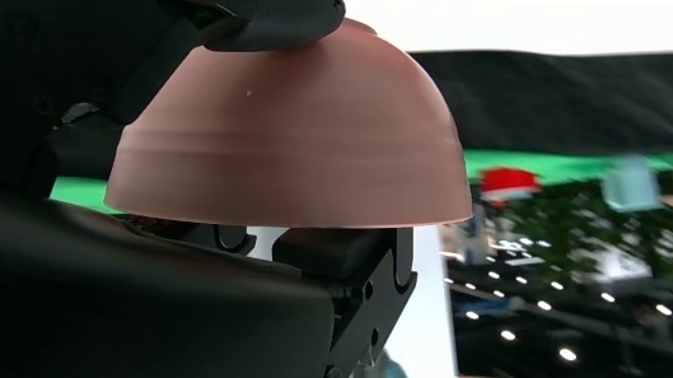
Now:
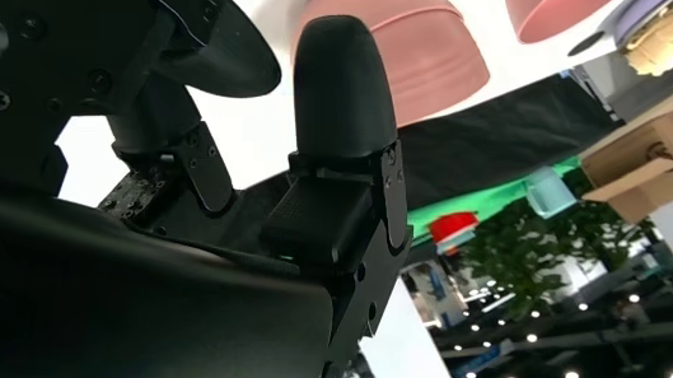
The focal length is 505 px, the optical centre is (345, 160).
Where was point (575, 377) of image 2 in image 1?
[571, 356]
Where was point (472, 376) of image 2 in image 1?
[473, 315]
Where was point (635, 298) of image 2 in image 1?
[665, 310]
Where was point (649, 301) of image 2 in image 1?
out of view
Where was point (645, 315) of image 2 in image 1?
[668, 329]
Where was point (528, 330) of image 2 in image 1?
[543, 297]
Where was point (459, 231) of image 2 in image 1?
[514, 189]
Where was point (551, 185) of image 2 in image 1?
[637, 177]
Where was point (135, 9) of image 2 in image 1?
on the gripper
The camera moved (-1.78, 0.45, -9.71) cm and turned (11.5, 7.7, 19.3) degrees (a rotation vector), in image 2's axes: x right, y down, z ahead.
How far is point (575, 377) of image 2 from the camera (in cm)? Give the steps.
Same point in image 1: (571, 356)
Lens distortion: small
Without the rotation = (571, 356) rotated by (-11.5, -7.7, -19.3) degrees = (579, 385)
Shift in y = 385 - 377 = 8 px, too small to triangulate
Depth: about 396.9 cm
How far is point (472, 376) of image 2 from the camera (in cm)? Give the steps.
Same point in image 1: (473, 315)
Lens distortion: small
Without the rotation = (473, 315) rotated by (-11.5, -7.7, -19.3) degrees = (474, 382)
Shift in y = 382 - 376 = 6 px, too small to triangulate
Depth: about 428.1 cm
